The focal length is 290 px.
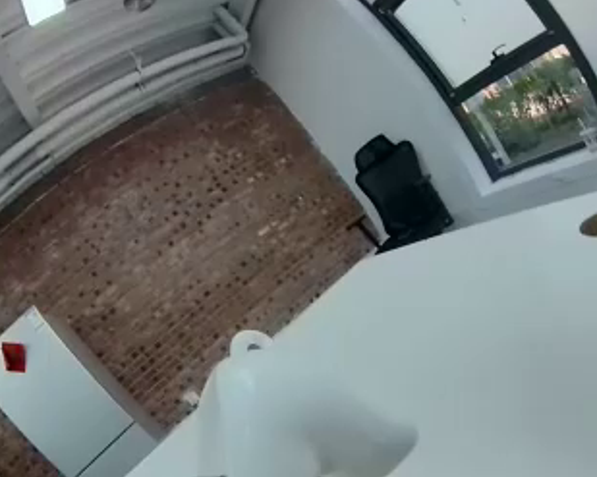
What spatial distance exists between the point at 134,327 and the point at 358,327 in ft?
6.580

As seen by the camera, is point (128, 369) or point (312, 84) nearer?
point (128, 369)

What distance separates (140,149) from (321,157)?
1587mm

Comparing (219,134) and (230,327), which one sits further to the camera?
(219,134)

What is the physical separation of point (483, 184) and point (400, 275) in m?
1.984

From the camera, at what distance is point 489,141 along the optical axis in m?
2.028

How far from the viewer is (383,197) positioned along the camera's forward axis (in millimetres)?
2270

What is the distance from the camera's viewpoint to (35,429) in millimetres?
944

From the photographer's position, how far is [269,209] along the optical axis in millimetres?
2541

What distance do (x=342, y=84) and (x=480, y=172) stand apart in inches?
47.60

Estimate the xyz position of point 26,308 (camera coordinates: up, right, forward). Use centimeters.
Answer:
(-33.6, -194.7, 157.8)

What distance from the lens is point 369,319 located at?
38.0 centimetres

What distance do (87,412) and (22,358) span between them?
457mm

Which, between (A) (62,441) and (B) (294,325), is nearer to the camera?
(B) (294,325)

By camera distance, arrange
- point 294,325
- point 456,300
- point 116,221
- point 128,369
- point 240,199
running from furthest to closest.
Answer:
point 240,199, point 116,221, point 128,369, point 294,325, point 456,300

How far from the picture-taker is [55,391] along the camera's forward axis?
1.062 metres

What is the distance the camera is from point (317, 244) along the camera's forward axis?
2.634 meters

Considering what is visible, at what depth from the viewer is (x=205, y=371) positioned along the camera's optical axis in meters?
1.956

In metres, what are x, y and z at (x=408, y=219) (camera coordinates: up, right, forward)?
(0.166, 0.804, 2.170)

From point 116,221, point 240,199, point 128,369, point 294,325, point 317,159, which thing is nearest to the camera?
point 294,325

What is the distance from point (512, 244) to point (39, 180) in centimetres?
275.2

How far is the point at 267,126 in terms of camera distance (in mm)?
2760

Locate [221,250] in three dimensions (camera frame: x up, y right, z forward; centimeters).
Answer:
(-7.5, -60.3, 228.2)
